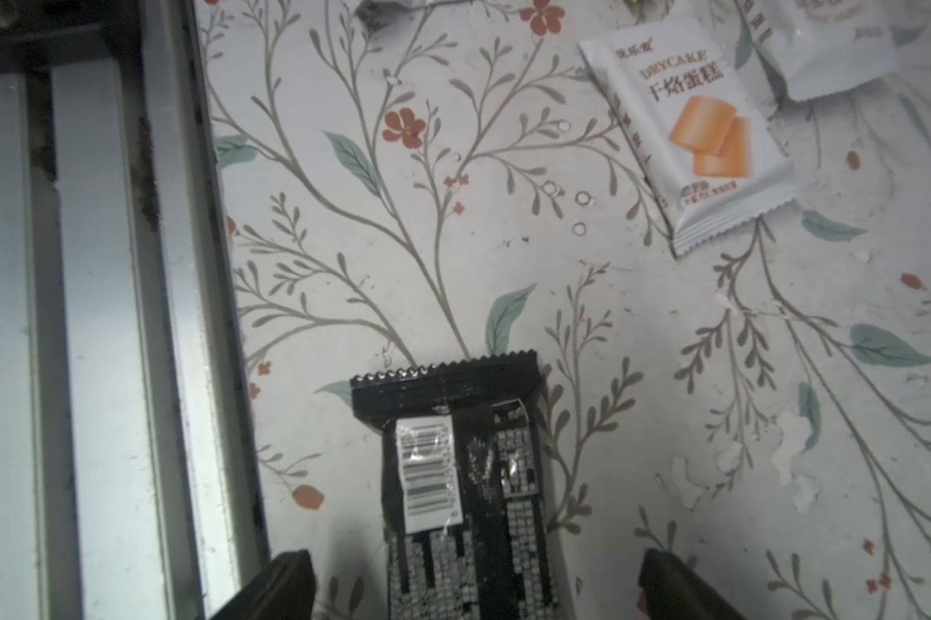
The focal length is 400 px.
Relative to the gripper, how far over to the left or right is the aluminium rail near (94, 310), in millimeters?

119 millimeters to the left.

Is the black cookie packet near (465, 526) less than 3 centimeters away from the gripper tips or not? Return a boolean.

True

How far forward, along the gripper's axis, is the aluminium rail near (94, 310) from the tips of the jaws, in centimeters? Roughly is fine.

About 5 centimeters.

